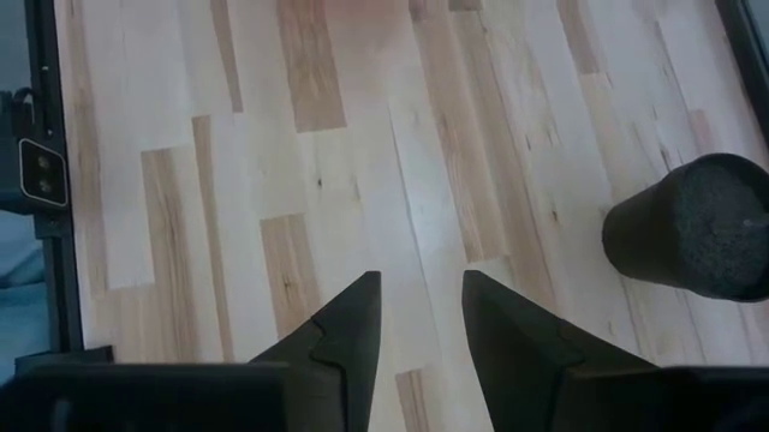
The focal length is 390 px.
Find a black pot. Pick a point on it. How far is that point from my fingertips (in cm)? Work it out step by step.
Where the fingertips would meet: at (424, 285), depth ≈ 10.9 cm
Black pot: at (696, 234), depth ≈ 31.6 cm
Forward = object depth - fingertip depth = 31.6 - 10.9 = 20.7 cm
Right of the fingertips ≈ 24.3 cm
Down from the fingertips ≈ -0.6 cm
Distance = √(forward² + right² + down²) = √(20.7² + 24.3² + (-0.6)²) = 31.9 cm
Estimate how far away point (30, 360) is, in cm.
28.1
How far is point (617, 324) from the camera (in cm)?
38.4
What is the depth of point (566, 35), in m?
0.436
